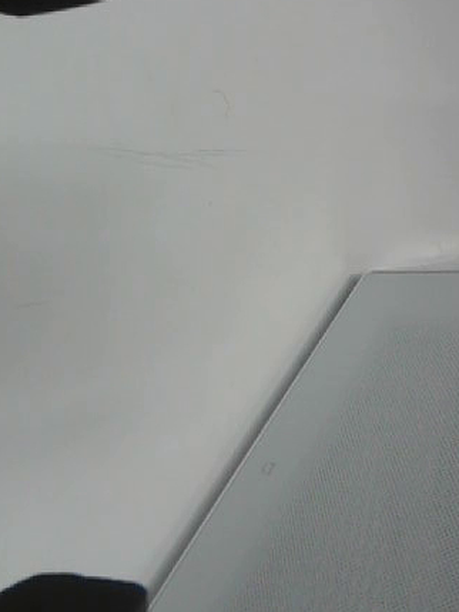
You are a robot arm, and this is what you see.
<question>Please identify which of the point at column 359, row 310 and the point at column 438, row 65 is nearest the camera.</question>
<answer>the point at column 359, row 310</answer>
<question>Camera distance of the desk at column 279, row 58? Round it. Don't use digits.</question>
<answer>fifty centimetres</answer>
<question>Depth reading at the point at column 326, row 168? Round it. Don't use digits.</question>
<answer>fifty-three centimetres</answer>
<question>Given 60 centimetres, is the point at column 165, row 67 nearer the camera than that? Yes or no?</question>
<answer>yes</answer>
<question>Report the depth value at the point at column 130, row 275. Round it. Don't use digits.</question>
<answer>forty-two centimetres</answer>
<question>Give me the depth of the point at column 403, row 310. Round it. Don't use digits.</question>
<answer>forty-eight centimetres</answer>
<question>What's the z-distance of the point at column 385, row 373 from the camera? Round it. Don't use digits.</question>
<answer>forty-five centimetres</answer>
